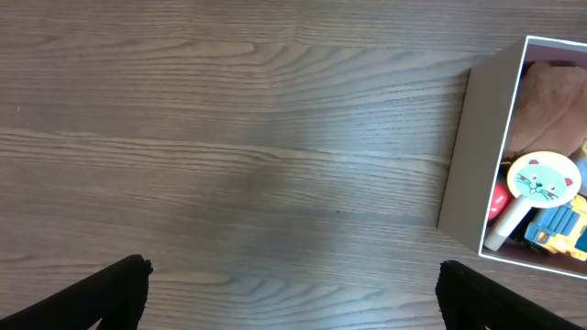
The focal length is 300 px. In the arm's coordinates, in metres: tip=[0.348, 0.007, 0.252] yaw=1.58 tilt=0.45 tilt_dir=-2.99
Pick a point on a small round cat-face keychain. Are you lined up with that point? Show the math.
Small round cat-face keychain: at (543, 173)
Spot straight below the gripper: (308, 192)
Gap right in the picture ≈ 0.206 m
Gap up in the picture ≈ 0.026 m
Picture right, in the arm's axes = (cos(yaw), sin(yaw)) = (cos(1.58), sin(1.58)) = (-0.009, 1.000)
Picture up, in the arm's axes = (-sin(yaw), cos(yaw)) = (-1.000, -0.009)
Move = gap right × picture right + gap up × picture up = 0.206 × (-0.009, 1.000) + 0.026 × (-1.000, -0.009) = (-0.028, 0.206) m
Goal = tip + move = (0.348, 0.007) + (-0.028, 0.206) = (0.320, 0.213) m
Distance to move = √((-0.028)² + 0.206²) = 0.208 m
Lined up (within 0.02 m)? 0.208 ≥ 0.02, so no
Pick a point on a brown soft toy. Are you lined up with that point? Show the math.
Brown soft toy: at (548, 117)
Spot straight below the gripper: (308, 192)
Gap right in the picture ≈ 0.208 m
Gap up in the picture ≈ 0.074 m
Picture right, in the arm's axes = (cos(yaw), sin(yaw)) = (cos(1.58), sin(1.58)) = (-0.009, 1.000)
Picture up, in the arm's axes = (-sin(yaw), cos(yaw)) = (-1.000, -0.009)
Move = gap right × picture right + gap up × picture up = 0.208 × (-0.009, 1.000) + 0.074 × (-1.000, -0.009) = (-0.076, 0.207) m
Goal = tip + move = (0.348, 0.007) + (-0.076, 0.207) = (0.272, 0.214) m
Distance to move = √((-0.076)² + 0.207²) = 0.221 m
Lined up (within 0.02 m)? 0.221 ≥ 0.02, so no
